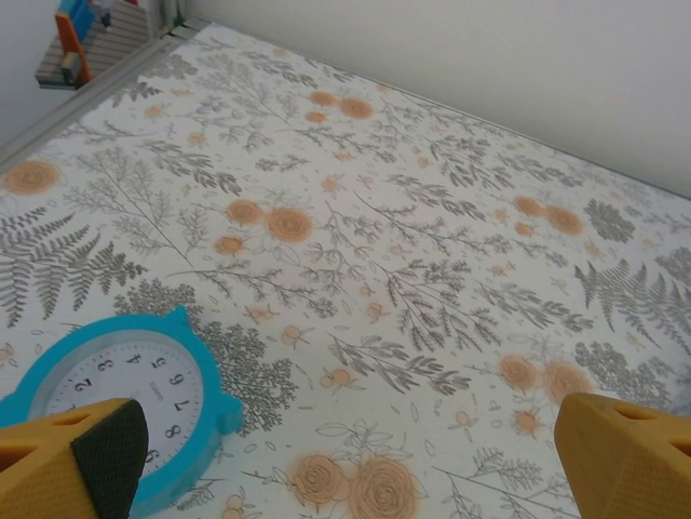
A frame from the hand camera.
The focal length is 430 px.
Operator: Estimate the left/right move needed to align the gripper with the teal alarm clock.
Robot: 119 mm left
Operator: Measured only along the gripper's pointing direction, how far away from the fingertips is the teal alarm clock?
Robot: Approx. 134 mm
